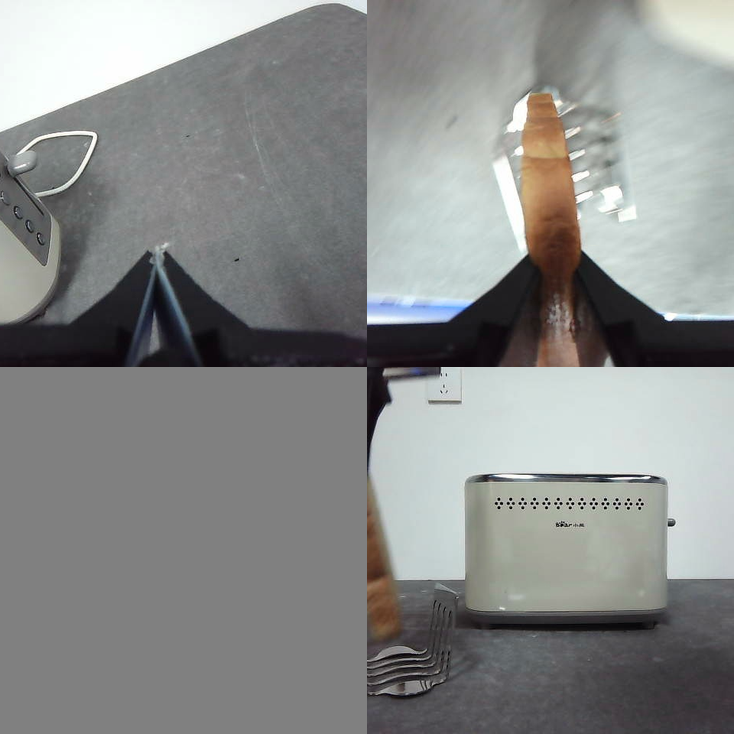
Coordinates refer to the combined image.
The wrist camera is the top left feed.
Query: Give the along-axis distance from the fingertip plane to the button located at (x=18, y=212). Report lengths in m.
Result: Close to 0.204 metres.
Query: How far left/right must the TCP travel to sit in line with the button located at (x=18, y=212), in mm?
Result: 141 millimetres to the left.
